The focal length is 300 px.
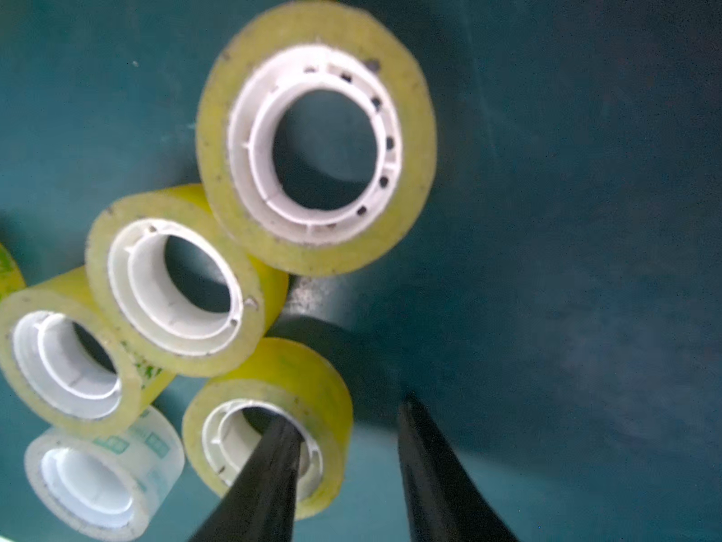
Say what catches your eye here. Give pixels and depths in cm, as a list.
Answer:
- yellow roll (299, 371): 8.3 cm

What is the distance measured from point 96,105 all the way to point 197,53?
33 mm

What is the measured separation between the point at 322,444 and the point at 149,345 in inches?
2.09

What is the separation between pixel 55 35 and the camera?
2.82 inches

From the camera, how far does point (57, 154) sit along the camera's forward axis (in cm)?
8.1

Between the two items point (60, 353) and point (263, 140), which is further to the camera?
point (60, 353)

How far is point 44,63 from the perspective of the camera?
74 mm

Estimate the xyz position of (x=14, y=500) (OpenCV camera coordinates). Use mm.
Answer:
(-164, 101, 135)

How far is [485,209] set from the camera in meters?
0.08

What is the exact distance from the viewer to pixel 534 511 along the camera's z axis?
10.6 cm

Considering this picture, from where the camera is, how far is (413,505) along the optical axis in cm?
8.4

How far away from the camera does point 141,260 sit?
0.253ft

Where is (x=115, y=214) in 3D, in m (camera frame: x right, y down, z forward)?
(-0.059, -0.013, 0.069)

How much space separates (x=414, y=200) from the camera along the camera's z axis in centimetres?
6.5

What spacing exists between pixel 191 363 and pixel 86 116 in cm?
7.0

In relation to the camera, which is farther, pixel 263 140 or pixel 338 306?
pixel 338 306

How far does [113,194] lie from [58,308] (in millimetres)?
33
